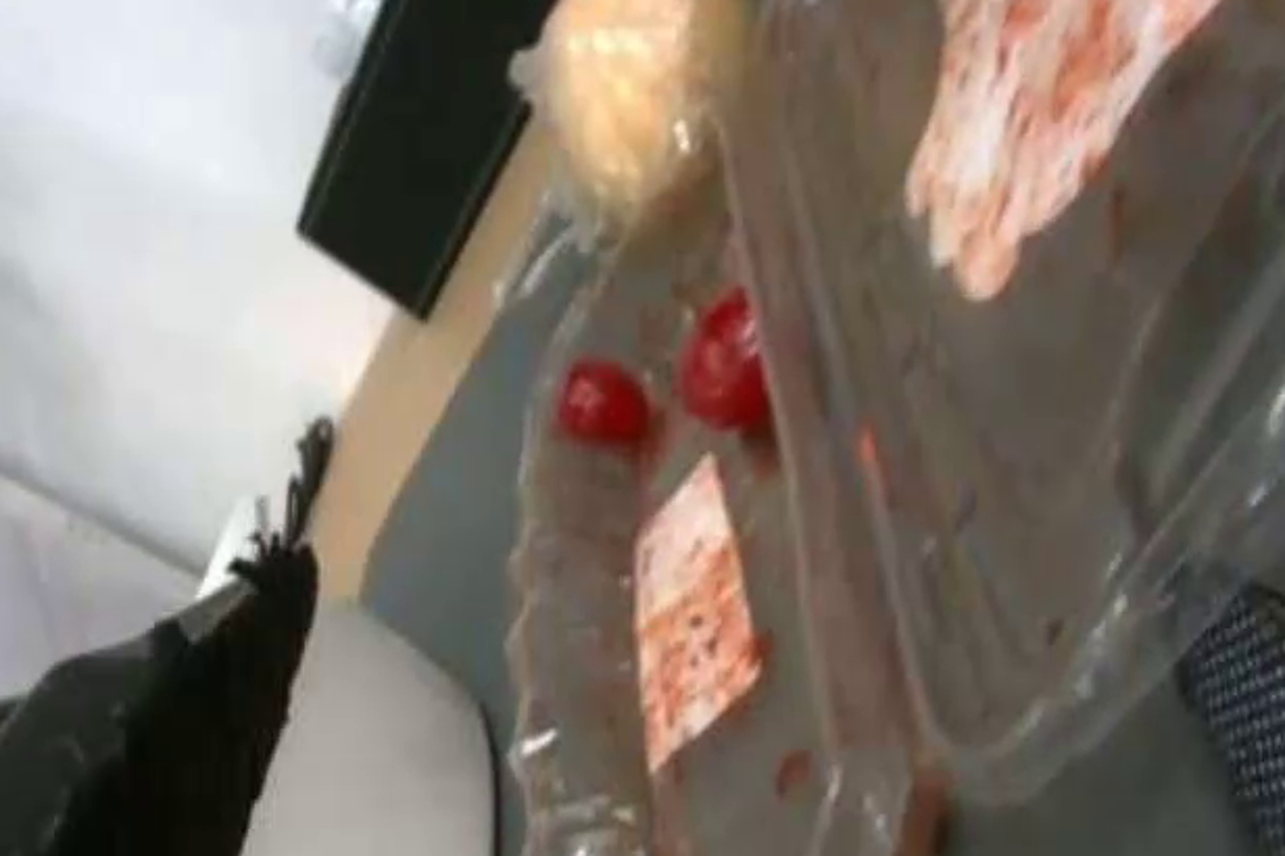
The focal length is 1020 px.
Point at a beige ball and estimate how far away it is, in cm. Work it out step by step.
Position in the image: (645, 38)
Endpoints: (549, 120), (750, 19)
Size in pixels = √((750 - 549)² + (120 - 19)²) = 225 px
Actual size ≈ 7.1 cm
Distance = focal length × actual size / size in pixels = 1020 × 7.1 / 225 = 32.2 cm
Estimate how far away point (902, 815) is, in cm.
16.6
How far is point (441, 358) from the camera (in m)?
0.617
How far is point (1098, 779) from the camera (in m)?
0.148
